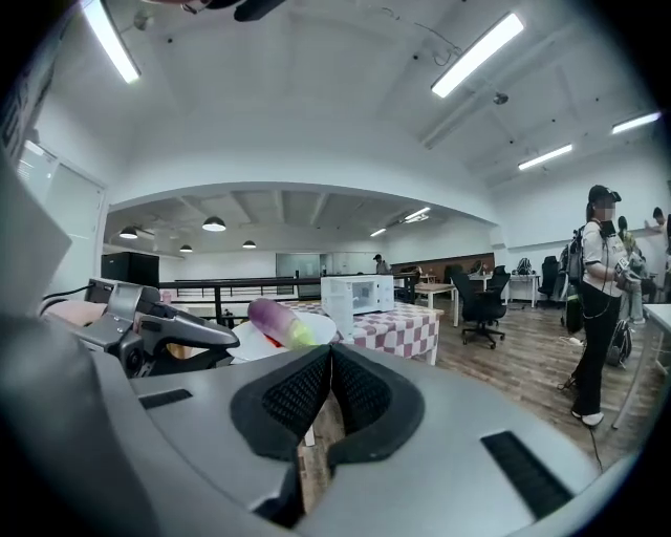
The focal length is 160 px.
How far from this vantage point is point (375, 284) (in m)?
1.064

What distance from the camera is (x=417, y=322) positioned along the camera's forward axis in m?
0.840

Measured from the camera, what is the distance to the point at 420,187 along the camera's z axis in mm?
2335

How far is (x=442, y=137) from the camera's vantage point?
6.740 feet

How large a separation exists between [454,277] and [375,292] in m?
1.679

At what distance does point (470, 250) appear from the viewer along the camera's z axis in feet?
13.328

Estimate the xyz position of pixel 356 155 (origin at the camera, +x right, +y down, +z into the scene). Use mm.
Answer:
(324, -1623, 2035)

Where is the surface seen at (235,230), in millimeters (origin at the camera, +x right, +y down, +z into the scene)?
(-3915, -1430, 5568)

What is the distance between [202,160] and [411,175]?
3.099 meters

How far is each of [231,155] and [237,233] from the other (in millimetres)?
4774

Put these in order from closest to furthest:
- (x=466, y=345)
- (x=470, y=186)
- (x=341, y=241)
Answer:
(x=466, y=345)
(x=470, y=186)
(x=341, y=241)

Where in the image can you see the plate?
(318, 327)

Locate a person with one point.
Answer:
(600, 305)

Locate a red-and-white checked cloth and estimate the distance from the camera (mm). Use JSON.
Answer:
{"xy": [408, 327], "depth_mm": 814}

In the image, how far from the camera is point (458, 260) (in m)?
4.393

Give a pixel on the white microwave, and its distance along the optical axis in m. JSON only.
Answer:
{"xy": [356, 294], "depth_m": 1.283}

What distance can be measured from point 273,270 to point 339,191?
15.976 feet

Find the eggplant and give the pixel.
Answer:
[276,321]

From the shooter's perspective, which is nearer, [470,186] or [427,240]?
[470,186]

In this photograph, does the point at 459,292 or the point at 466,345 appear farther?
the point at 459,292

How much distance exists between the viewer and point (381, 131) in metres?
2.167

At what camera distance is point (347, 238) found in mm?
6986
